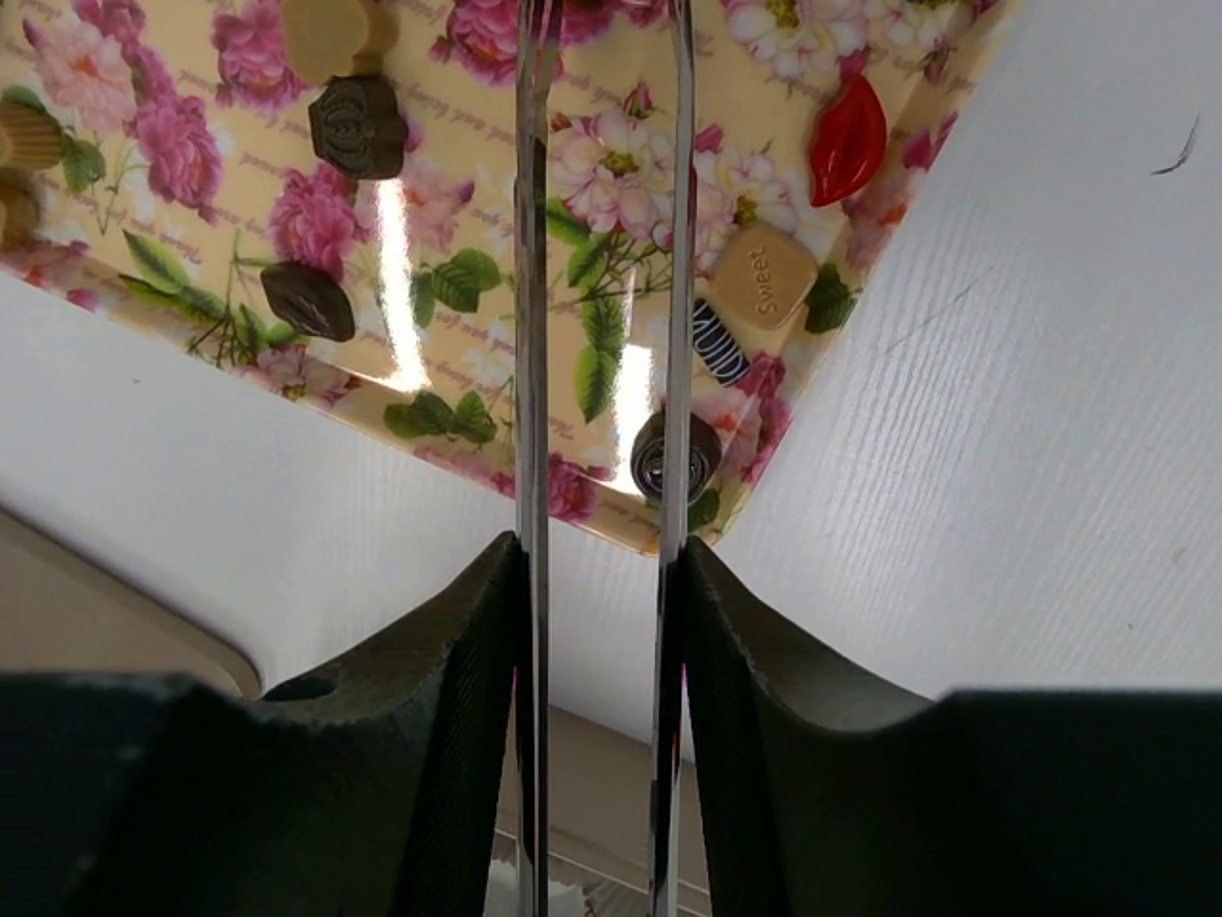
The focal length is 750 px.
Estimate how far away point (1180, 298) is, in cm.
20.3
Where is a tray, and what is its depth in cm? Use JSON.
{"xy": [188, 186], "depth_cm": 23.4}
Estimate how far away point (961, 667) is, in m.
0.26
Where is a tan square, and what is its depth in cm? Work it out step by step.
Location: (766, 272)
Endpoints: (723, 256), (805, 297)
Size in the image = √((805 − 723)² + (297 − 256)²) = 92 px
True size ≈ 2.5 cm
Distance = focal length × true size / size in the image = 750 × 2.5 / 92 = 20.4 cm
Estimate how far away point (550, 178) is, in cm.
21.4
